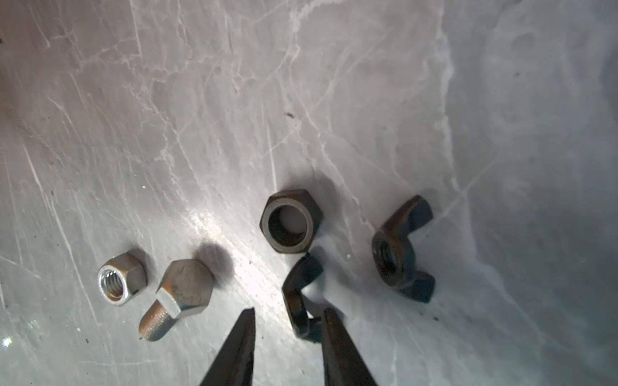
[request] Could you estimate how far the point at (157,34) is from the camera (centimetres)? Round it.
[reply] The point at (157,34) sits about 11 centimetres away.
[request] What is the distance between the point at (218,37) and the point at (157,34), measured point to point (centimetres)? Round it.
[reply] I get 4 centimetres.
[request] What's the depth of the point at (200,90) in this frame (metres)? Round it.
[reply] I'd estimate 0.11 metres.
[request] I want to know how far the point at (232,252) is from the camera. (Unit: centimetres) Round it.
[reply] It's roughly 12 centimetres from the lens.
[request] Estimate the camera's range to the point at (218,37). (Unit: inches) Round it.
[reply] Approximately 4 inches.
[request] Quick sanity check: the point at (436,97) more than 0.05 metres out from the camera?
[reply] yes
